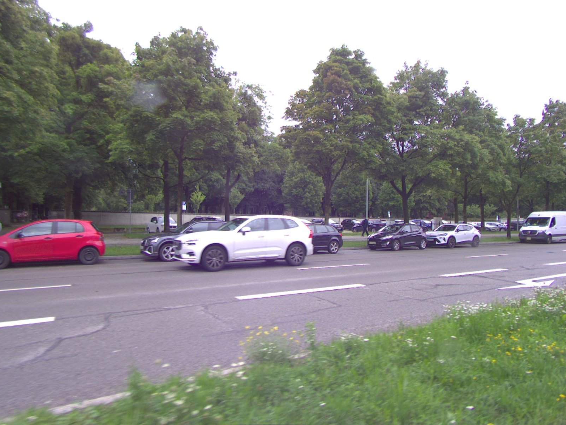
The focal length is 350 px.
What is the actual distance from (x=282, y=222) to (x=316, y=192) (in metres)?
44.4

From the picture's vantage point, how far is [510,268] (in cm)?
1064

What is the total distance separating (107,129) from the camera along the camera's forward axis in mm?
22384

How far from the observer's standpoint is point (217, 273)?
372 inches

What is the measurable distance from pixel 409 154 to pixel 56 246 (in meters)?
22.7

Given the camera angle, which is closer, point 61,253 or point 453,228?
point 61,253

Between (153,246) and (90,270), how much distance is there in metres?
3.10

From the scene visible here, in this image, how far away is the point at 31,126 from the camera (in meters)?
14.0

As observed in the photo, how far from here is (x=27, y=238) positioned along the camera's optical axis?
10.7m

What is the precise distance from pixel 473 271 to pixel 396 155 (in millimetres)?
13628

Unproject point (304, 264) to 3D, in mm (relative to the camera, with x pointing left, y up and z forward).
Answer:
(-676, -1624, 11461)

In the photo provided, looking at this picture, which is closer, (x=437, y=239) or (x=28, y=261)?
(x=28, y=261)

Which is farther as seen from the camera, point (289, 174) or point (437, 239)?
point (289, 174)

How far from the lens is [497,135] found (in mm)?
27266

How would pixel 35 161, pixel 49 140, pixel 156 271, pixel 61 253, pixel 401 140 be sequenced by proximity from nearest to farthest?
pixel 156 271 → pixel 61 253 → pixel 49 140 → pixel 401 140 → pixel 35 161

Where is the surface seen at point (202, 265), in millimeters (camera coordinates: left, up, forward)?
(2494, -1569, 10714)

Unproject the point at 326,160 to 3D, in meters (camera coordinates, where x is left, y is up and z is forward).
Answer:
(-2.38, 2.73, 19.27)

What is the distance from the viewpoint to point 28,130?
13855 mm

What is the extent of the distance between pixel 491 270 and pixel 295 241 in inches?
230

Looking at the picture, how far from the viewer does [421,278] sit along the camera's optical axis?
8.51m

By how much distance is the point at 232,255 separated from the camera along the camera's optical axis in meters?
10.3

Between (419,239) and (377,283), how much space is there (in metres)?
14.0

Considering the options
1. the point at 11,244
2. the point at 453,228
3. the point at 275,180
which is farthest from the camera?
the point at 275,180
